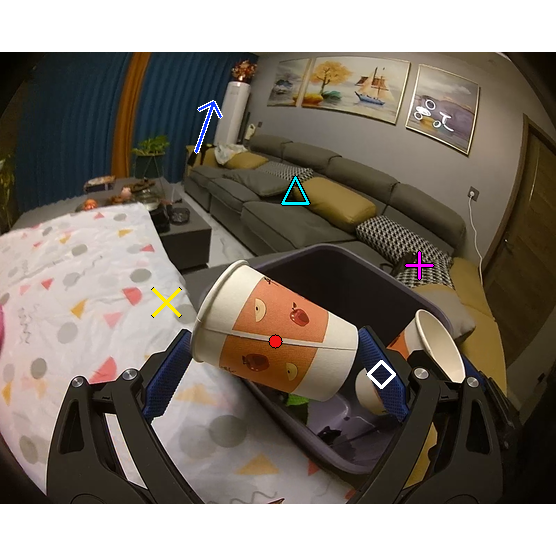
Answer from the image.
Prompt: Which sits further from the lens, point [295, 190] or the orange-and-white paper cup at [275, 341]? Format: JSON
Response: {"estimate": "point [295, 190]"}

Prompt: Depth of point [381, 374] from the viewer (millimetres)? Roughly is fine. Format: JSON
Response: {"estimate_mm": 80}

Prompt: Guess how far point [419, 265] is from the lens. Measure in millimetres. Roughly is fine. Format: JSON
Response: {"estimate_mm": 762}

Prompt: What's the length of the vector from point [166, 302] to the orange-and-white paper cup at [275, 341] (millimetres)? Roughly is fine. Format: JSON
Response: {"estimate_mm": 190}

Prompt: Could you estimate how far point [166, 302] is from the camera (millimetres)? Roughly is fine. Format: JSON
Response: {"estimate_mm": 233}

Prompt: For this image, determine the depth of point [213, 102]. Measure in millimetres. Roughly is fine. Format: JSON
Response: {"estimate_mm": 2319}

